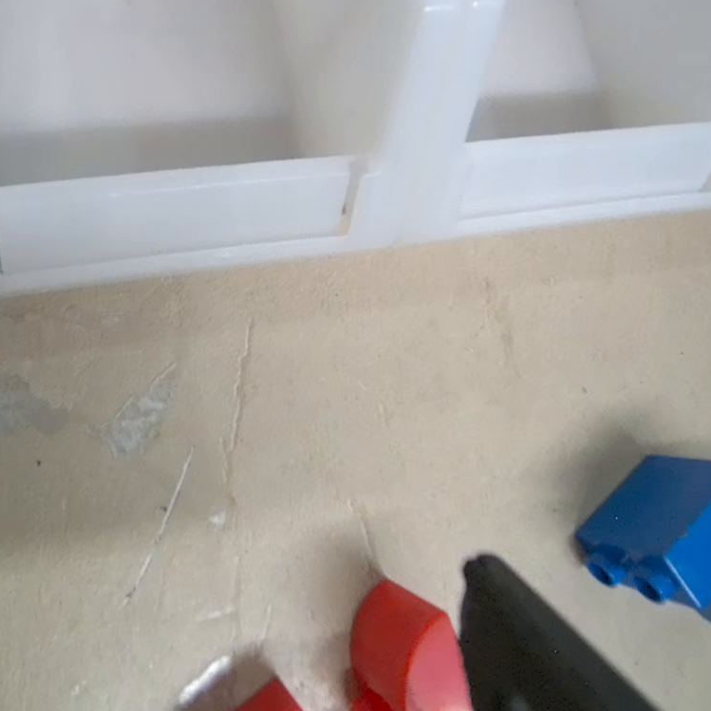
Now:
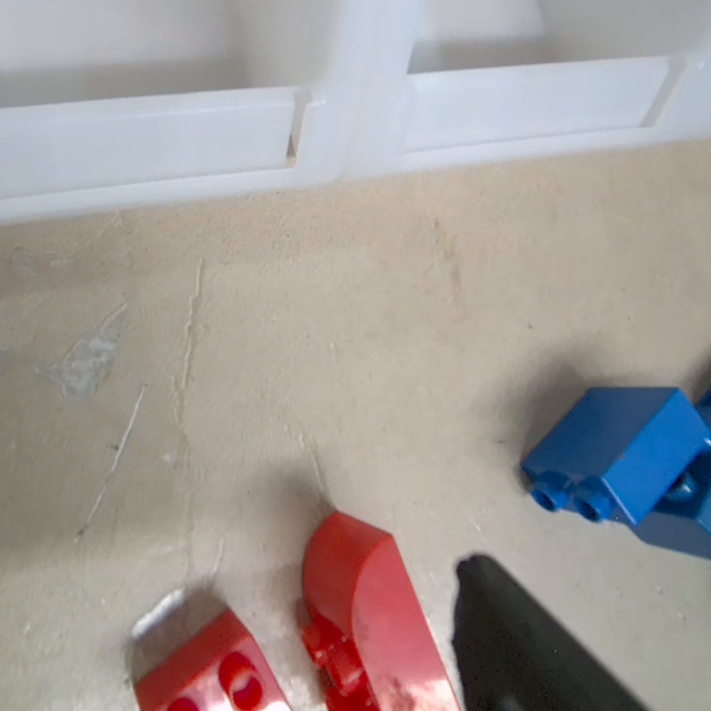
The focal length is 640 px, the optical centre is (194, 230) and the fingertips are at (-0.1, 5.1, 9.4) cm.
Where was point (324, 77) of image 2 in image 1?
[380, 148]
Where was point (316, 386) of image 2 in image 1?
[365, 450]
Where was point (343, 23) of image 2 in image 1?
[402, 99]
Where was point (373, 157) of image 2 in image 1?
[427, 224]
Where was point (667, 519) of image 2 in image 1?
out of view
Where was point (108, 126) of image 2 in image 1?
[166, 198]
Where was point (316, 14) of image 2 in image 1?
[373, 86]
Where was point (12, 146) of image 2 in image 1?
[72, 218]
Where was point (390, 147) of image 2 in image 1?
[445, 214]
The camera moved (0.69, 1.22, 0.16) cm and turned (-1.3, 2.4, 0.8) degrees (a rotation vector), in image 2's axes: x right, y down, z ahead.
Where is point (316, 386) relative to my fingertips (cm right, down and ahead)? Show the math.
Match in image 1: (365, 450)
Lens distortion: small, but non-square pixels can throw off triangulation
Depth ≈ 19.3 cm
Right of the camera ≈ 3.7 cm
Down from the camera ≈ 4.4 cm
Offset = (right, down, depth) − fingertips = (3.7, 4.4, 19.3) − (-0.1, 5.1, 9.4) = (3.8, -0.7, 9.9) cm
Between the fingers? no
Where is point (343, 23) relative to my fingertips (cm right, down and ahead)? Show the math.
Match in image 1: (402, 99)
Lens distortion: small, but non-square pixels can throw off triangulation
Depth ≈ 14.8 cm
Right of the camera ≈ 3.4 cm
Down from the camera ≈ -4.5 cm
Offset = (right, down, depth) − fingertips = (3.4, -4.5, 14.8) − (-0.1, 5.1, 9.4) = (3.5, -9.6, 5.4) cm
Between the fingers? no
